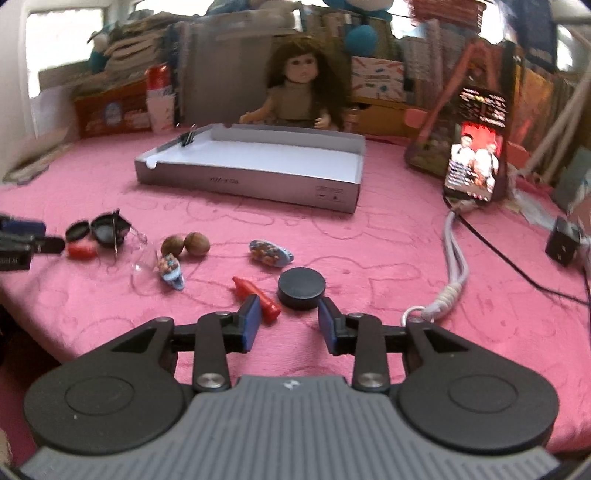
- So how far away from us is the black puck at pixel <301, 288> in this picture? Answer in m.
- About 0.185 m.
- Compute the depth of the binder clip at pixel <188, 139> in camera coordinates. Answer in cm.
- About 44.7 cm.
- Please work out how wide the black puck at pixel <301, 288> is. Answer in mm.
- About 33 mm.
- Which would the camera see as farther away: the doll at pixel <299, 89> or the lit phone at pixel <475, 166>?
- The doll.
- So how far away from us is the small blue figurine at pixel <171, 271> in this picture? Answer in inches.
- About 7.5 in.
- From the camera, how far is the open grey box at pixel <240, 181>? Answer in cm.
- About 30.5 cm.
